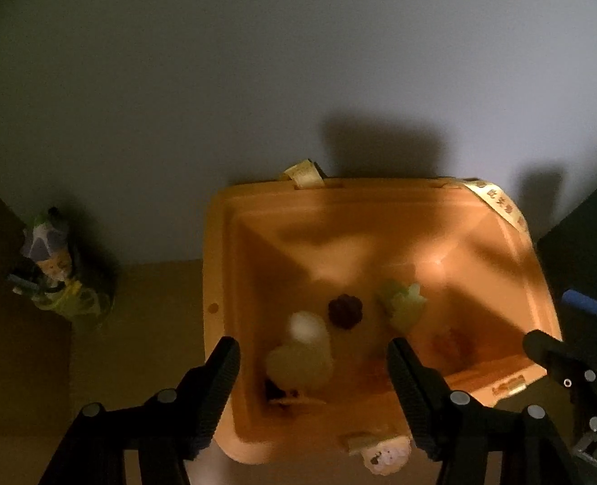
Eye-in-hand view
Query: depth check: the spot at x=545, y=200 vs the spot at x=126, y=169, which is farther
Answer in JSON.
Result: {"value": "spot at x=545, y=200"}
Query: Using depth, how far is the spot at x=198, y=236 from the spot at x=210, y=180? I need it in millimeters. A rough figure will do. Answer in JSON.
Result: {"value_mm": 90}
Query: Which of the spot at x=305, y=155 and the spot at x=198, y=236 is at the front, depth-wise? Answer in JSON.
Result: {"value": "spot at x=305, y=155"}
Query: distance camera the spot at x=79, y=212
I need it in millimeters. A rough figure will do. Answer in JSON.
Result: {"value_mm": 219}
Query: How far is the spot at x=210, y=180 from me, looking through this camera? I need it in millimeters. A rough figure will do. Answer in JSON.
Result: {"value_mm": 220}
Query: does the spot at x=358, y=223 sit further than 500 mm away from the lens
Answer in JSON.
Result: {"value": false}
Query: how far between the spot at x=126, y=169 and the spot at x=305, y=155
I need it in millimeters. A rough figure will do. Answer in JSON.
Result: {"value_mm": 146}
